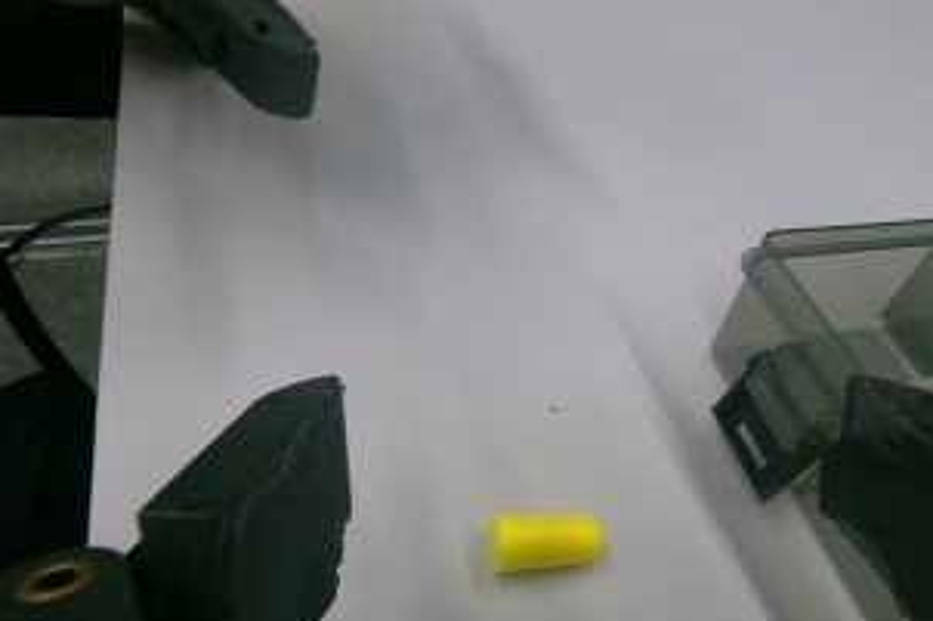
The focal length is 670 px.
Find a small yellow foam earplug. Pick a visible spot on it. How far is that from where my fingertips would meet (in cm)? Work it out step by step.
Where the fingertips would meet: at (583, 410), depth ≈ 11.2 cm
Small yellow foam earplug: at (539, 539), depth ≈ 14.0 cm
Forward = object depth - fingertip depth = 14.0 - 11.2 = 2.8 cm
Right of the fingertips ≈ -0.7 cm
Down from the fingertips ≈ 2.9 cm
Total distance = sqrt(forward^2 + right^2 + down^2) = sqrt(2.8^2 + (-0.7)^2 + 2.9^2) = 4.1 cm
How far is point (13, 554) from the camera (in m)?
0.211
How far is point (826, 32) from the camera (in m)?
0.358
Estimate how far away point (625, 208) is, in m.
0.235
